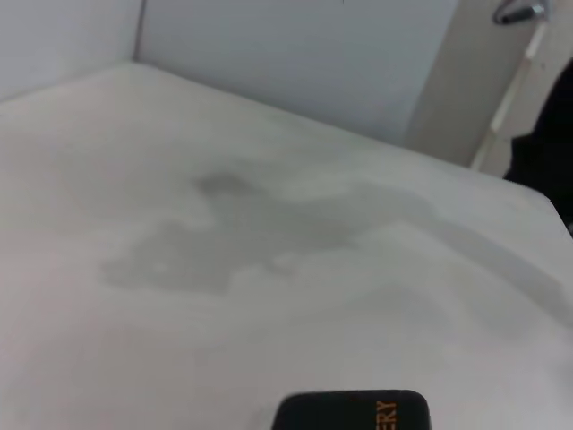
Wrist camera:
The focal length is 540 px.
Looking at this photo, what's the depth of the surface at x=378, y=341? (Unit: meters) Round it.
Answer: 0.35 m
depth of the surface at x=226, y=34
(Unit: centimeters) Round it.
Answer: 71 cm
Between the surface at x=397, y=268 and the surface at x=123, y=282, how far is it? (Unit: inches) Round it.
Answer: 8 in
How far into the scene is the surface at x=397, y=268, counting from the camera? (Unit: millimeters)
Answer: 436 mm
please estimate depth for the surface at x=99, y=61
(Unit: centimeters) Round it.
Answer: 68 cm
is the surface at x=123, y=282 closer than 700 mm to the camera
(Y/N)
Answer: Y
